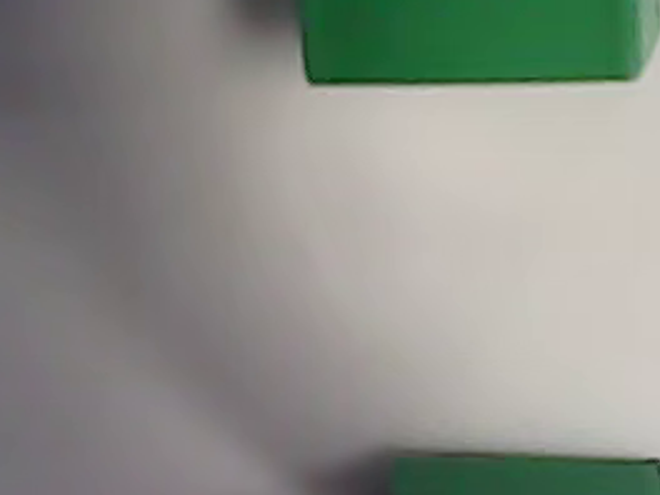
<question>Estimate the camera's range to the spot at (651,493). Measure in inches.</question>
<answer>4 in</answer>
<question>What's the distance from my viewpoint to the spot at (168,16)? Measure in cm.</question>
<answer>10 cm</answer>
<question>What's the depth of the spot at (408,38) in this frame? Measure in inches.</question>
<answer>3 in</answer>
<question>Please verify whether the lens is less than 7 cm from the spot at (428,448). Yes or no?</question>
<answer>no</answer>
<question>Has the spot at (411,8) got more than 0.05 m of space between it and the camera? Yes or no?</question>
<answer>yes</answer>
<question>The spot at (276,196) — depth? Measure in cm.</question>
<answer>10 cm</answer>
